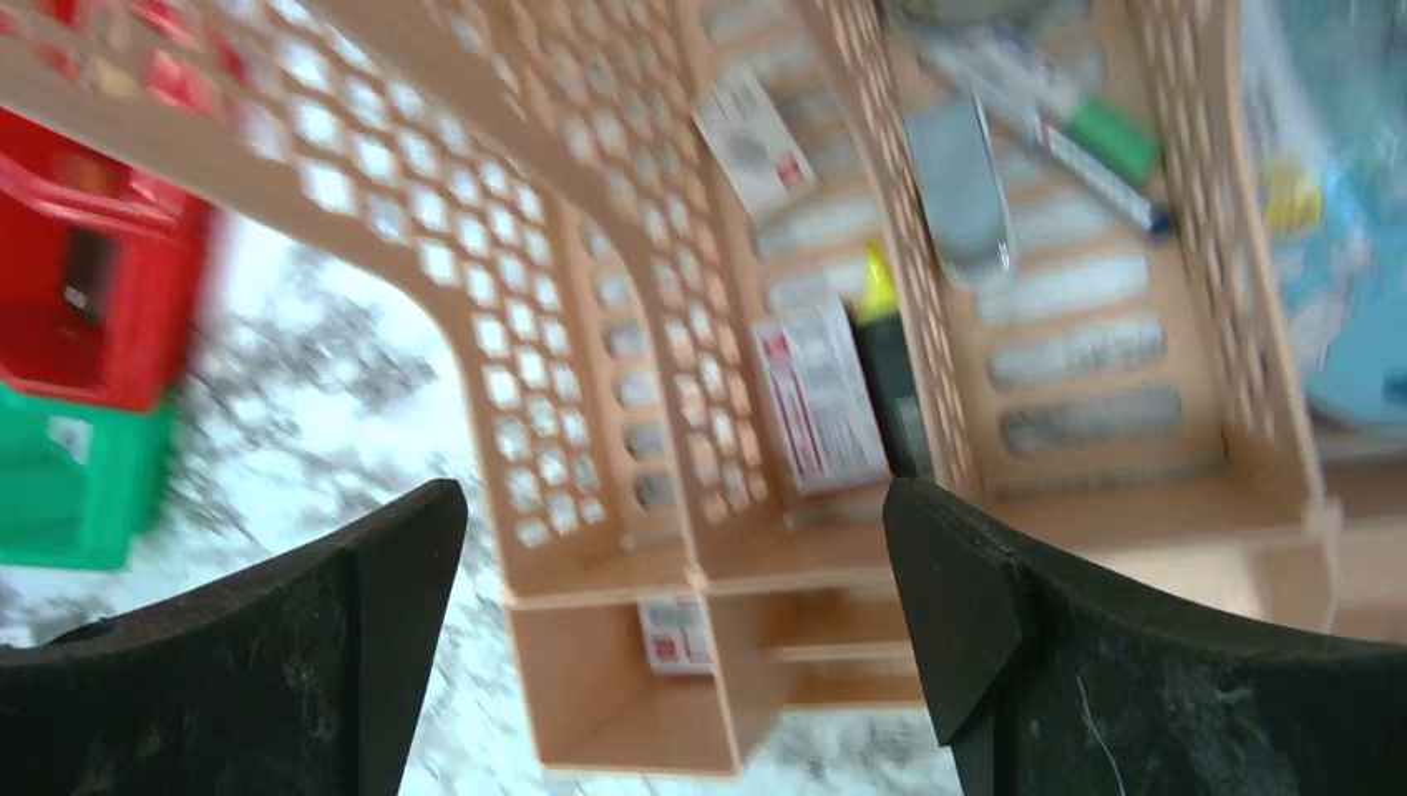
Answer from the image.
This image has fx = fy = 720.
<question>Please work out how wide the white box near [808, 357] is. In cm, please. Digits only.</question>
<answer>3.8</answer>
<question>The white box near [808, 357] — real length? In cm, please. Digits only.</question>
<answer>7.2</answer>
